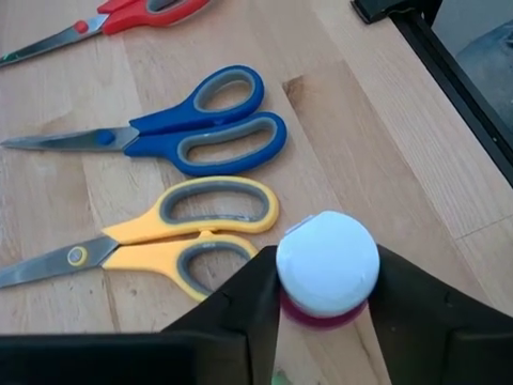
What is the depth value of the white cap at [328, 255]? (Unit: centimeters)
I'd estimate 8.7 cm.
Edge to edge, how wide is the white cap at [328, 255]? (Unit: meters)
Close to 0.025 m.
